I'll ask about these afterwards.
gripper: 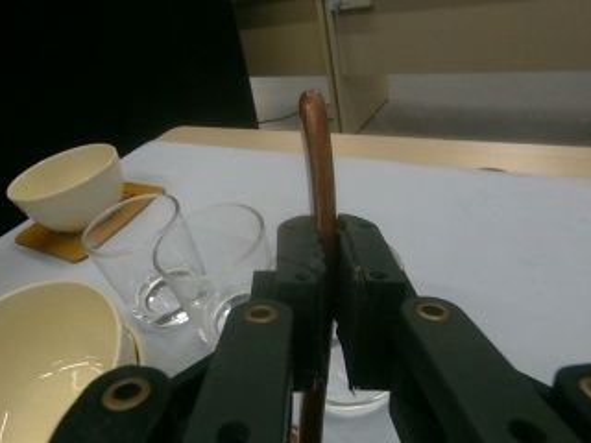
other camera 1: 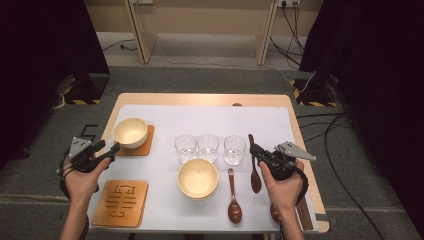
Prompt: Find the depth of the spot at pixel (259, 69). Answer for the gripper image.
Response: 6.5 ft

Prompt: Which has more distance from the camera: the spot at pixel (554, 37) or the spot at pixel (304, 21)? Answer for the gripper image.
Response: The spot at pixel (304, 21)

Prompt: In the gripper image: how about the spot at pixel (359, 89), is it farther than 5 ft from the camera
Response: Yes

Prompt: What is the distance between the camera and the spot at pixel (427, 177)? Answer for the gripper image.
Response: 1.3 ft

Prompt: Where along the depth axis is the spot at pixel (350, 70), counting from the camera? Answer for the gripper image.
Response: 5.8 ft

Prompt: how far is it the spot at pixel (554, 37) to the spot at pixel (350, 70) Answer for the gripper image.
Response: 2.5 ft

